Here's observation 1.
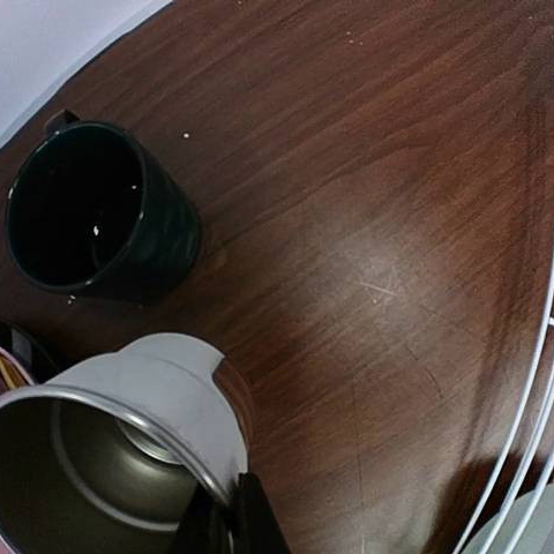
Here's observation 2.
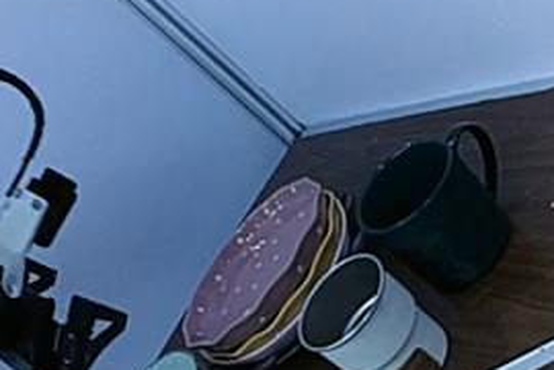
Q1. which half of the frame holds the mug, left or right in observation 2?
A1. right

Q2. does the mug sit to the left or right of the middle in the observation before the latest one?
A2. left

